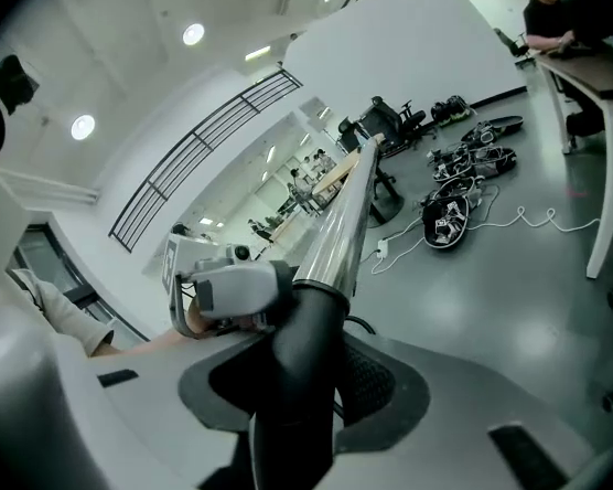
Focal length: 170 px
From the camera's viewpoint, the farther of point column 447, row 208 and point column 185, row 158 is point column 185, row 158.
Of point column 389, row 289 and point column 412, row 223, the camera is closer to point column 389, row 289.
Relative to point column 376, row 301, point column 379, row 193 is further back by 3.9 feet.
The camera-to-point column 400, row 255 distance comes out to 4.2 feet.
